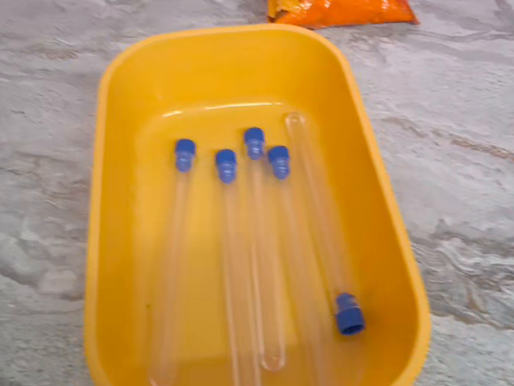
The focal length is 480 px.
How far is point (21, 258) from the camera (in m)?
0.325
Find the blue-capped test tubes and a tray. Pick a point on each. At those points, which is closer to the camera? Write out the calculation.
Blue-capped test tubes: at (237, 285), depth ≈ 30.3 cm
Tray: at (220, 72), depth ≈ 36.0 cm
Comparison: 30.3 < 36.0
Closer to the camera: blue-capped test tubes
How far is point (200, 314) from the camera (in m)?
0.295
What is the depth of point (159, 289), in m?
0.304
